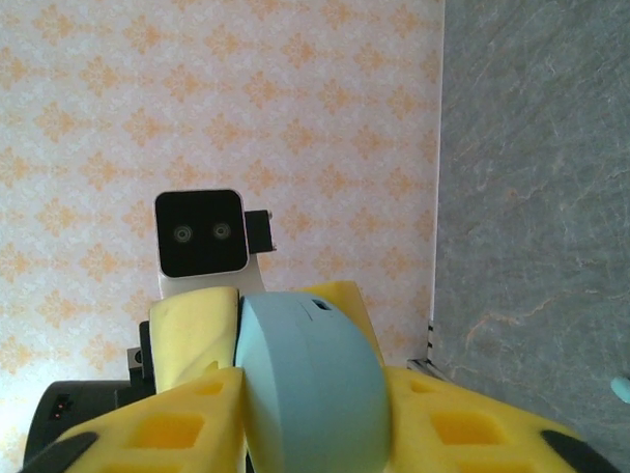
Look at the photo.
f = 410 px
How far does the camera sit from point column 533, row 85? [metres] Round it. From the lens, point column 533, row 85 is about 0.44 m away.
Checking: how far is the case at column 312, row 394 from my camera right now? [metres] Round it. The case at column 312, row 394 is at a depth of 0.08 m.
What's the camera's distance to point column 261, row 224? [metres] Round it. The distance from the camera to point column 261, row 224 is 0.21 m.
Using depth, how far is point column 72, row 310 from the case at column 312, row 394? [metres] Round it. Point column 72, row 310 and the case at column 312, row 394 sit about 0.68 m from each other.
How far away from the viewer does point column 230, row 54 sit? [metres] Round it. Relative to the camera, point column 230, row 54 sits at a depth of 0.65 m.
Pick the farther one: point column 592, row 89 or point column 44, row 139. Of point column 592, row 89 and point column 44, row 139, the more distant from the viewpoint is point column 44, row 139.
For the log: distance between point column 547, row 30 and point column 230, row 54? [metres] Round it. The segment joining point column 547, row 30 and point column 230, row 54 has a length of 0.45 m.
